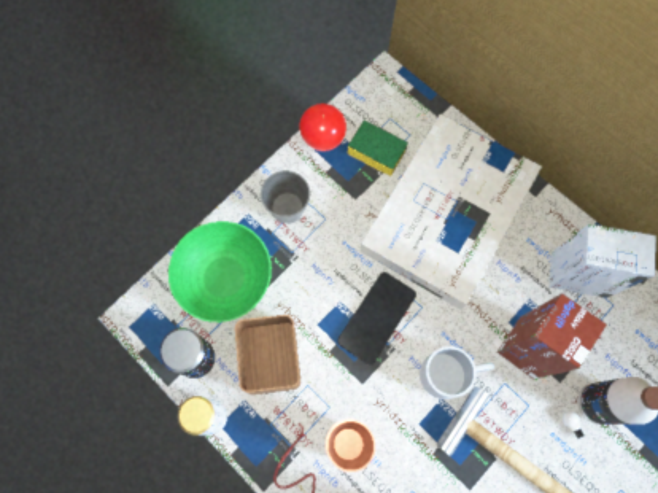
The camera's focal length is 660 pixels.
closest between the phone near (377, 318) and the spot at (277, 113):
phone near (377, 318)
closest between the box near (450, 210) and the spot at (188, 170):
box near (450, 210)
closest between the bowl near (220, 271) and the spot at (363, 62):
bowl near (220, 271)
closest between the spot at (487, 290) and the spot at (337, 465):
spot at (337, 465)
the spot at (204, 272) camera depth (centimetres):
112.3
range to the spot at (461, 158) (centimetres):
113.3
